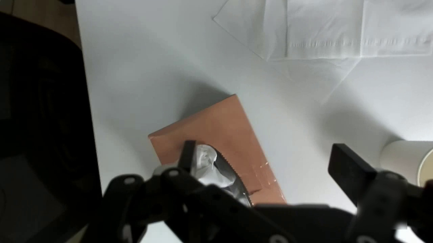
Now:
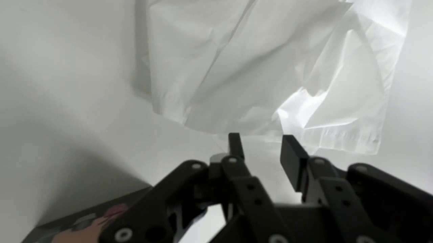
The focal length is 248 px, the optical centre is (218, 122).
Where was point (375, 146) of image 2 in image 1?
[427, 48]
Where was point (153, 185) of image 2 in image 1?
[233, 97]
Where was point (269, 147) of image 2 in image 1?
[314, 61]
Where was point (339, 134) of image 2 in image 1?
[380, 41]
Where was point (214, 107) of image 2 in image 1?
[267, 39]
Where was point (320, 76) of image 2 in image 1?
out of view
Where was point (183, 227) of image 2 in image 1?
on the gripper
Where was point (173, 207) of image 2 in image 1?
on the gripper
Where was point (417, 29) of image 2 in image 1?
out of view
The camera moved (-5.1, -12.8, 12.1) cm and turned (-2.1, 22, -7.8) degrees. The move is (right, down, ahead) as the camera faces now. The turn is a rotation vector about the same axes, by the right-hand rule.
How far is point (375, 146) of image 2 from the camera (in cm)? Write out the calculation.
Match in image 1: (427, 48)
Lens distortion: small
Without the rotation = (427, 48) rotated by (2.1, -22, 7.8) degrees = (307, 72)
Shift in y = 72 - 146 = -74 px
Pixels from centre = 72 - 122 = -50 px
Depth = (focal length · move down - pixels from centre · move ahead) / shift = (248 · (-12.8) - (-50) · 12.1) / (-74) = (-3174.4 - (-605)) / (-74) = -2569.4 / (-74) = 34.7 cm
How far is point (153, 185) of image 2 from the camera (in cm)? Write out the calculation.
Match in image 1: (233, 97)
Lens distortion: small
Without the rotation = (233, 97) rotated by (2.1, -22, 7.8) degrees = (139, 82)
Shift in y = 82 - 185 = -103 px
Pixels from centre = 82 - 122 = -40 px
Depth = (focal length · move down - pixels from centre · move ahead) / shift = (248 · (-12.8) - (-40) · 12.1) / (-103) = (-3174.4 - (-484)) / (-103) = -2690.4 / (-103) = 26.1 cm
